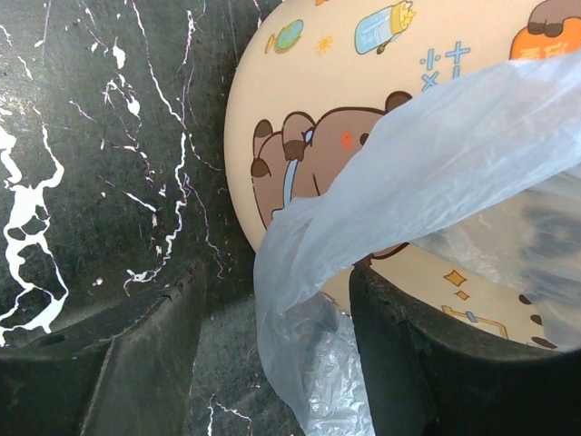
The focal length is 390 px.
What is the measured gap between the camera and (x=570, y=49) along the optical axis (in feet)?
0.323

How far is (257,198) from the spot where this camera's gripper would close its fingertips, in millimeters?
52

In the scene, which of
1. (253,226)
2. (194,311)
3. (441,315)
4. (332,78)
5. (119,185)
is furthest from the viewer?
(253,226)

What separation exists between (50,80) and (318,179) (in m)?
0.115

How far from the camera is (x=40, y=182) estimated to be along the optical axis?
0.154 metres

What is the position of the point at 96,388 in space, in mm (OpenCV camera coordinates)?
(-31, 27, 61)

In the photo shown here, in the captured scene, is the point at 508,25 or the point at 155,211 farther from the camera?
the point at 155,211

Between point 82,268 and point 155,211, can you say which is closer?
point 82,268

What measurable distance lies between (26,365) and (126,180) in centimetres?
14.7

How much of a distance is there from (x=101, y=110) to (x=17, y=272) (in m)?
0.075

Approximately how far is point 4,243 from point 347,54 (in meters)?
0.149

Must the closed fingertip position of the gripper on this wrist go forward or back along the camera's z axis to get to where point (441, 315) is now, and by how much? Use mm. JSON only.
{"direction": "back", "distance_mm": 57}

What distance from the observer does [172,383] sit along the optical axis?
10.4 cm

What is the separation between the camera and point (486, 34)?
112mm

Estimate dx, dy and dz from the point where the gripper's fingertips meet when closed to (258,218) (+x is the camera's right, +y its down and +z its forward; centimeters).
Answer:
(-1.1, -1.9, 4.7)

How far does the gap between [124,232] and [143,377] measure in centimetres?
11.3

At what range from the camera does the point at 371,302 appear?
0.371 feet

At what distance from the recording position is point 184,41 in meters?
0.198

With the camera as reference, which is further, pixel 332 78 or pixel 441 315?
pixel 332 78

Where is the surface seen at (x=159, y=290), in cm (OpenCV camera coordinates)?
(-3.7, 2.0, 10.8)

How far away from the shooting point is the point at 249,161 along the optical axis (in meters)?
0.189

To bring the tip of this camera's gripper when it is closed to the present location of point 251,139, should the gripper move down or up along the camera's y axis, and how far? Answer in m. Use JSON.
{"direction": "up", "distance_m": 0.056}

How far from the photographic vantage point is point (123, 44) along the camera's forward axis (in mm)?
175

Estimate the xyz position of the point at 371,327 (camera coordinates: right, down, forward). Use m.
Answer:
(0.023, 0.031, 0.112)

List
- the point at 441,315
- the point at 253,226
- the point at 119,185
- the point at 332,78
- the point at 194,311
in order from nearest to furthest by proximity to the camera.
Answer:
1. the point at 441,315
2. the point at 194,311
3. the point at 332,78
4. the point at 119,185
5. the point at 253,226

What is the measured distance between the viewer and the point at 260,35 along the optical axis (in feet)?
0.648

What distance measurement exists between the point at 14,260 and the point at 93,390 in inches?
4.65
